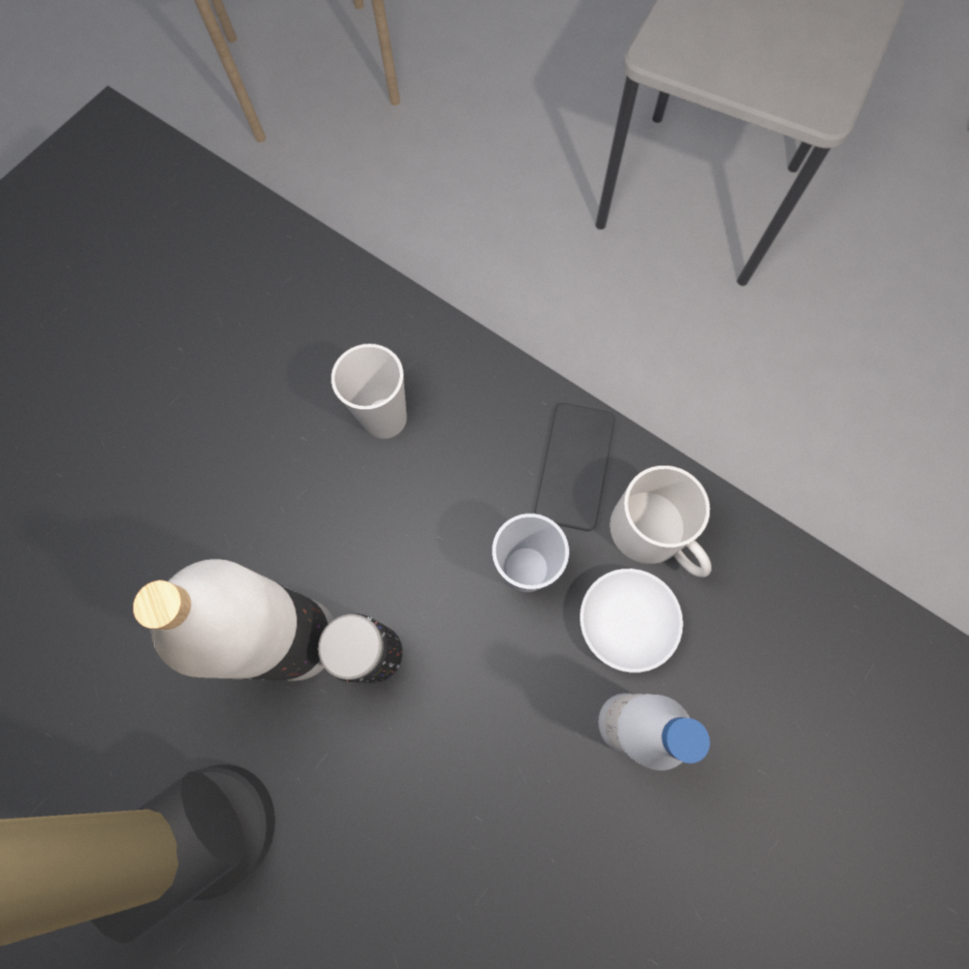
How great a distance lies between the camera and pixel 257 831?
0.631 metres

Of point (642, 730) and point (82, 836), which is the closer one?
point (82, 836)

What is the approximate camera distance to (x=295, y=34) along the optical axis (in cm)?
189.1

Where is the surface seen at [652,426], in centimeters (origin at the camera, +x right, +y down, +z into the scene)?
(38.7, -13.3, 151.1)

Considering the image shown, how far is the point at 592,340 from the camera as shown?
1580mm

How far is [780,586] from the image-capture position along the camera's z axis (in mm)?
725

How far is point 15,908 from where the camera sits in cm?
36.5

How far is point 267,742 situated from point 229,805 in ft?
0.299

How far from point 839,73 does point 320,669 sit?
1.374m

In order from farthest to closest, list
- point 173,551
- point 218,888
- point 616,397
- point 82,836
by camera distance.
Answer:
point 616,397, point 173,551, point 218,888, point 82,836

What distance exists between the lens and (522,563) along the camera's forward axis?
73.4cm

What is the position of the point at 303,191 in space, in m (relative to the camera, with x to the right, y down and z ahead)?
(-0.475, -0.771, 1.727)

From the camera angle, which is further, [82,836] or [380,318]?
[380,318]

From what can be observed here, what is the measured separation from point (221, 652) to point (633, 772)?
1.420 ft

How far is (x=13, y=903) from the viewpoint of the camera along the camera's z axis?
36.3 cm

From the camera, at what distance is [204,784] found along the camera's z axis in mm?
584

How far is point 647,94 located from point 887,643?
1.654 m
